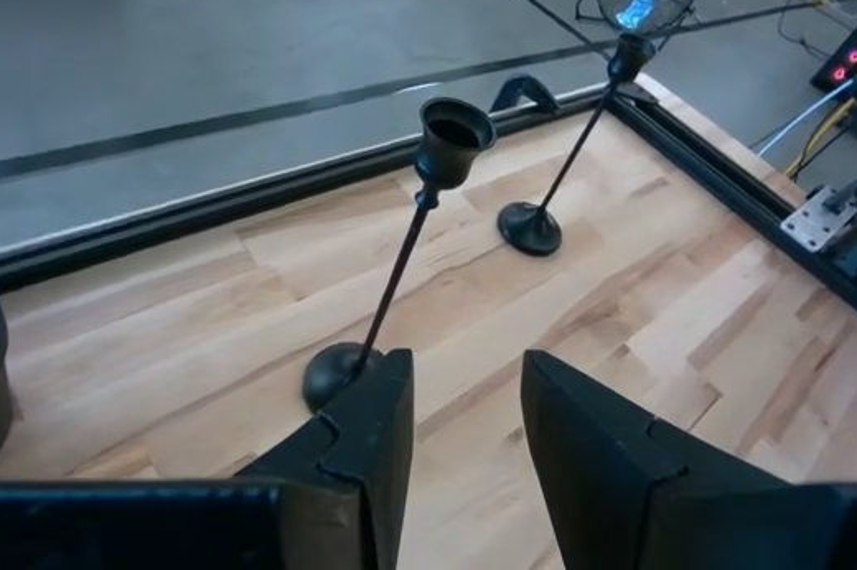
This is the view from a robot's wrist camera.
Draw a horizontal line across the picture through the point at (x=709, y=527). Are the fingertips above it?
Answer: Yes.
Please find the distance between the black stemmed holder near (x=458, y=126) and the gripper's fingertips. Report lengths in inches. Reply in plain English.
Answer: Close to 5.6 in.
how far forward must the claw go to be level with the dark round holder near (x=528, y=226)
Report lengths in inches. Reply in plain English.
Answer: Around 16.7 in to go.
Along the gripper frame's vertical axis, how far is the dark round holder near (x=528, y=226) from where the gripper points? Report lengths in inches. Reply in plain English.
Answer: Move 2.9 in down.
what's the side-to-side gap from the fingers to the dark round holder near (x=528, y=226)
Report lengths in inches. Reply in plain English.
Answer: About 3.7 in right.
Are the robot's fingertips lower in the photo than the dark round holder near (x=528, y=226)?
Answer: Yes.
